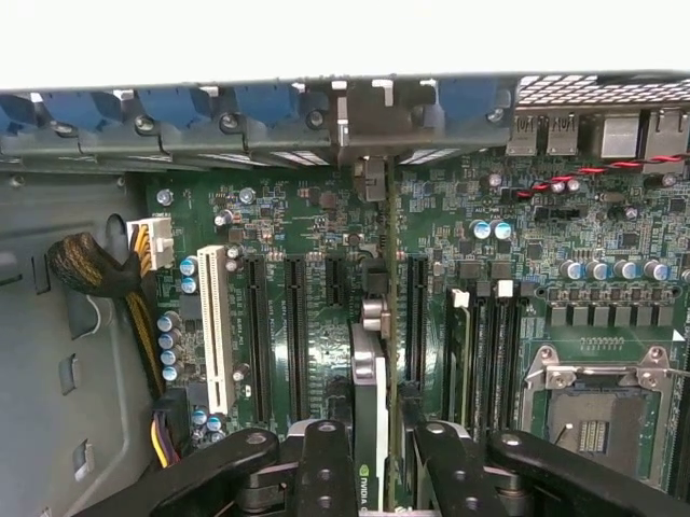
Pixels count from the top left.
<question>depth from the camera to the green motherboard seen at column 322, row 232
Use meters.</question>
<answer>About 0.212 meters.</answer>
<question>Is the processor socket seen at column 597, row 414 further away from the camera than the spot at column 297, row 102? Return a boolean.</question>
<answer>True</answer>
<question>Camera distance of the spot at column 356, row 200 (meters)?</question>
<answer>About 0.209 meters from the camera.</answer>
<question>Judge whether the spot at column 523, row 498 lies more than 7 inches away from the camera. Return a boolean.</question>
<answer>False</answer>
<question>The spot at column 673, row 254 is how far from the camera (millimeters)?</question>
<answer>207 millimeters from the camera.</answer>
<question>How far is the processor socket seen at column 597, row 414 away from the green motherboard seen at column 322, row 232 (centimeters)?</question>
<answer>I get 17.3 centimeters.</answer>
